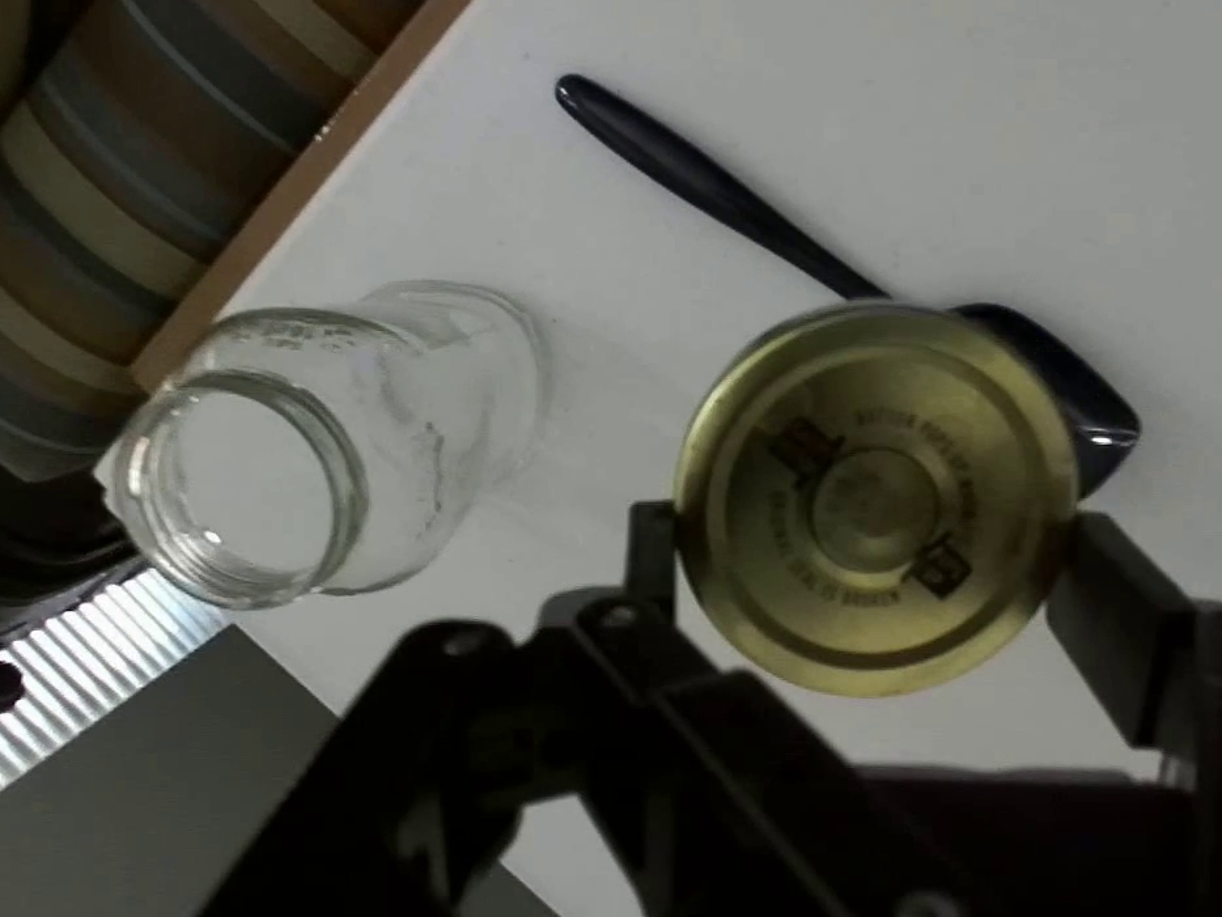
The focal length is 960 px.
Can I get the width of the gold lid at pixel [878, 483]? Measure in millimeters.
65 millimeters
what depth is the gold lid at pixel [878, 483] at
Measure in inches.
6 inches
